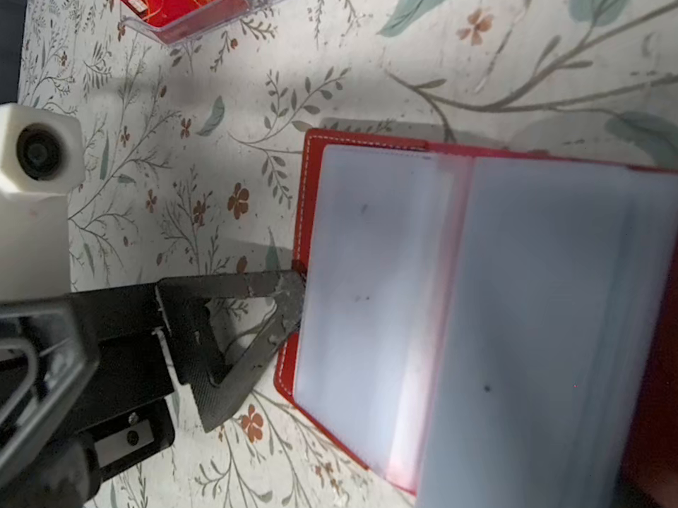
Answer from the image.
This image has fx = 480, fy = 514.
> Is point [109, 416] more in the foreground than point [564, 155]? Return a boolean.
False
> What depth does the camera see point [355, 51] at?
Around 17.9 cm.
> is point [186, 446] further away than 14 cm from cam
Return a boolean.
True
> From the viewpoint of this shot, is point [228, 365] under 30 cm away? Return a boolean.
True
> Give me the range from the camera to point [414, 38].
Around 16.1 cm.
